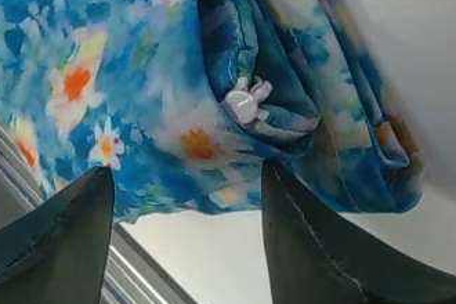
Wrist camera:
sideways move to the cloth near (x=155, y=28)	8 mm to the left.
jaw tips to the cloth near (x=155, y=28) forward along the approach axis	30 mm.
